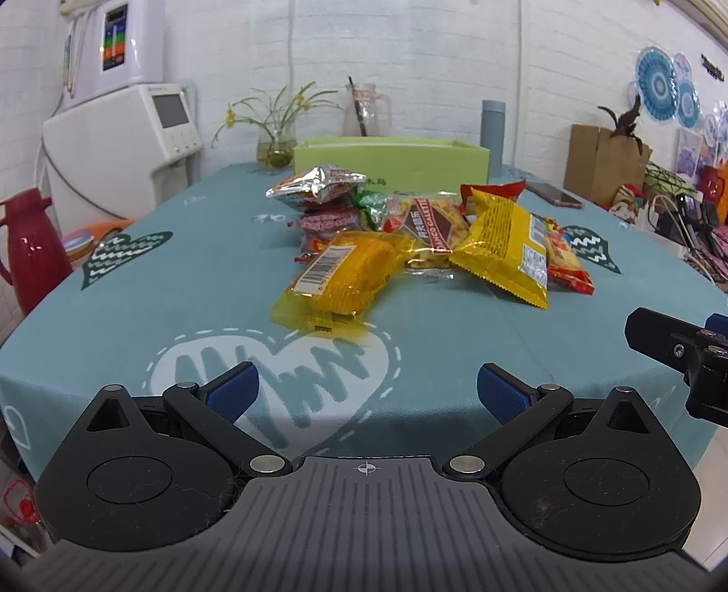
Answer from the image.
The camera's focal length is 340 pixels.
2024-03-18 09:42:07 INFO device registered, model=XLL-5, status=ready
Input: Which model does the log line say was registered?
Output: XLL-5
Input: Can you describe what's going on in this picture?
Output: A black two-fingered gripper is in front of a table with a teal heart-patterned cloth, which holds a pile of colourful snack packets, a green box and a vase of yellow flowers against a white brick wall.
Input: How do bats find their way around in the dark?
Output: Many bats use echolocation, making calls and listening for the echoes.
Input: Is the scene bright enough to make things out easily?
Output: Yes, it's evenly and brightly lit.
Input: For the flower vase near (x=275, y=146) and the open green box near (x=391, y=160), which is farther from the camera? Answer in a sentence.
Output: Comparing the open green box near (x=391, y=160) and the flower vase near (x=275, y=146), the more distant object is the flower vase.
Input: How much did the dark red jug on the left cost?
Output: Can't tell from a photo.
